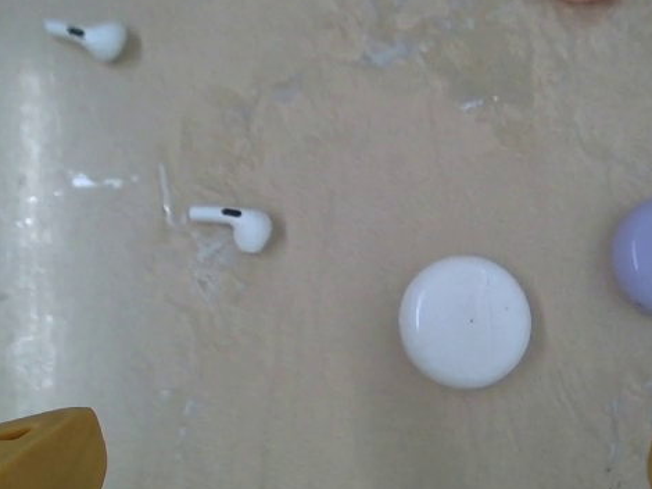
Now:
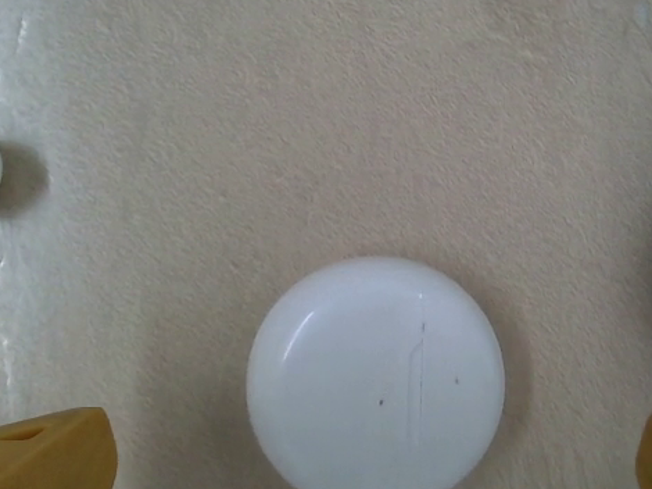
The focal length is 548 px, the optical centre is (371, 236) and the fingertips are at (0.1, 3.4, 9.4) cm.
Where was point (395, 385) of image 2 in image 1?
[477, 312]
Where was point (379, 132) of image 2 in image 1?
[449, 198]
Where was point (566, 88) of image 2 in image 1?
[541, 170]
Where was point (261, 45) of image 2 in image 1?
[387, 160]
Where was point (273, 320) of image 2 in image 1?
[409, 291]
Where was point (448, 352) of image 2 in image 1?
[501, 294]
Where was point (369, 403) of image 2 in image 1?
[465, 322]
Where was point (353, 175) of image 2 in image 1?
[438, 220]
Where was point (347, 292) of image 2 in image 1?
[447, 269]
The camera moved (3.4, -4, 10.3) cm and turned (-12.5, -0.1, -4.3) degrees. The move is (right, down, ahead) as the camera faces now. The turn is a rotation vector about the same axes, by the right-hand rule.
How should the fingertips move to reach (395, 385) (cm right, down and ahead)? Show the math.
In image 1: (477, 312)
Lens distortion: small
Without the rotation = (477, 312) rotated by (12.5, 0.1, 4.3) degrees = (476, 200)
Parallax in y = 200 - 385 = -185 px
Pixels from centre = 200 - 236 = -36 px
Depth = (focal length * move down - pixels from centre * move ahead) / parallax = (548 * (-4) - (-36) * 10.3) / (-185) = (-2192 - (-370.8)) / (-185) = -1821.2 / (-185) = 9.8 cm
Right of the camera = (x - centre x) * depth / focal length = (395 - 371) * 9.8 / 548 = 0.4 cm
Down from the camera = (y - centre y) * depth / focal length = (385 - 236) * 9.8 / 548 = 2.7 cm
From the fingertips = (right, down, depth) - fingertips = (0.4, 2.7, 9.8) - (0.1, 3.4, 9.4) = (0.3, -0.7, 0.4) cm
Between the fingers? maybe
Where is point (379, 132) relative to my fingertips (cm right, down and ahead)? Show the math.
In image 1: (449, 198)
Lens distortion: small
Without the rotation = (449, 198) rotated by (12.5, 0.1, 4.3) degrees = (460, 80)
Parallax in x = 460 - 379 = 81 px
Pixels from centre = 460 - 371 = 89 px
Depth = (focal length * move right - pixels from centre * move ahead) / parallax = (548 * 3.4 - 89 * 10.3) / 81 = (1863.2 - 916.7) / 81 = 946.5 / 81 = 11.7 cm
Right of the camera = (x - centre x) * depth / focal length = (379 - 371) * 11.7 / 548 = 0.2 cm
Down from the camera = (y - centre y) * depth / focal length = (132 - 236) * 11.7 / 548 = -2.2 cm
From the fingertips = (right, down, depth) - fingertips = (0.2, -2.2, 11.7) - (0.1, 3.4, 9.4) = (0.1, -5.6, 2.3) cm
Between the fingers? no
